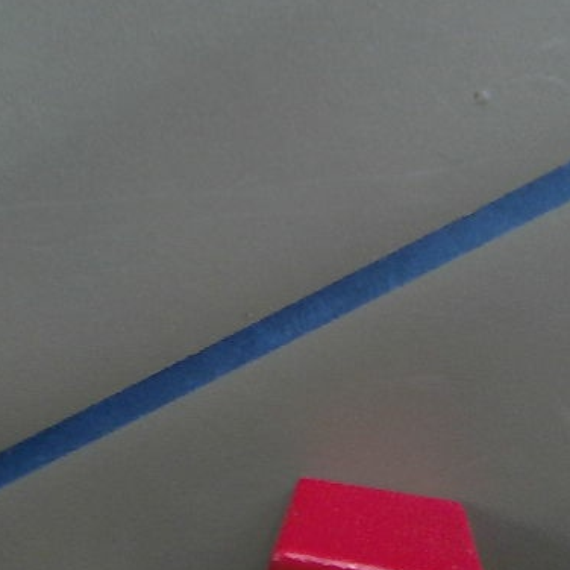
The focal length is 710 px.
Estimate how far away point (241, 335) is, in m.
0.207
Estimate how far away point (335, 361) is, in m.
0.204
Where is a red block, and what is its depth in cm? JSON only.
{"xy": [355, 543], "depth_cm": 16.7}
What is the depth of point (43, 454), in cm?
21.3
